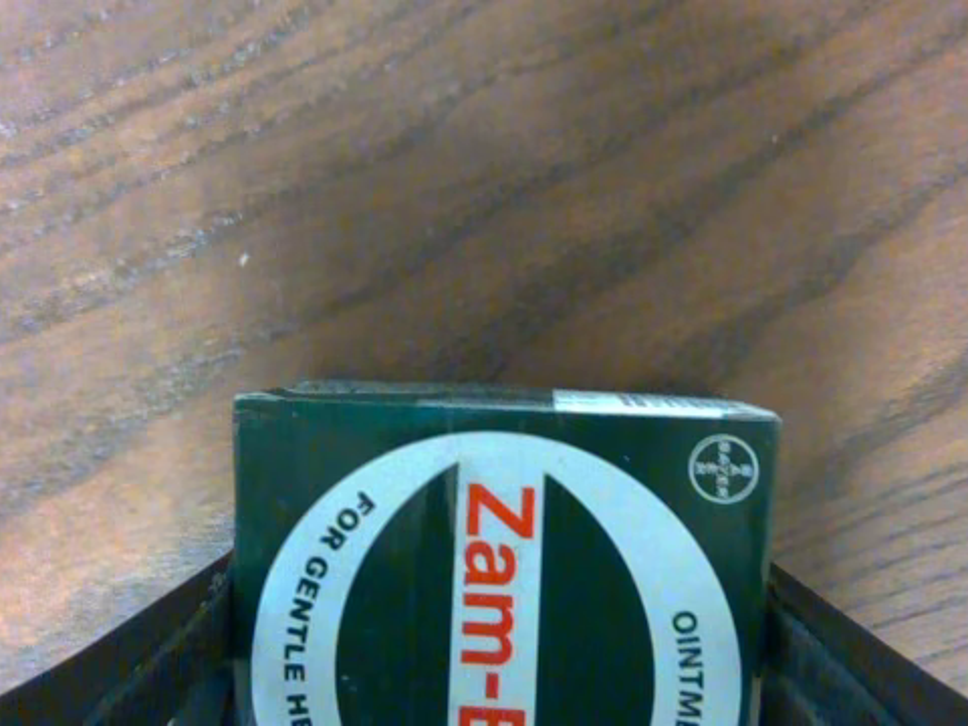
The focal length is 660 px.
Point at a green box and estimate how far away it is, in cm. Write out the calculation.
Location: (499, 543)
Endpoints: (234, 554), (767, 554)
Size in pixels = 767 - 234 = 533 px
Physical size ~ 6.1 cm
Distance from the camera = focal length * physical size / size in pixels = 660 * 6.1 / 533 = 7.6 cm
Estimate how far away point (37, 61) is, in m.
0.10
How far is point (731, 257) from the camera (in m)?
0.10
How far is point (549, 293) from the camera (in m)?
0.10
